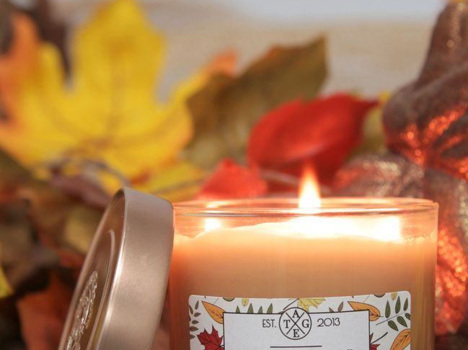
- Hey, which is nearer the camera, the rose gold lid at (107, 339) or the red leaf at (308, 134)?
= rose gold lid
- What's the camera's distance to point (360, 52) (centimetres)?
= 81
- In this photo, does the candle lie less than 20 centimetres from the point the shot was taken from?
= No
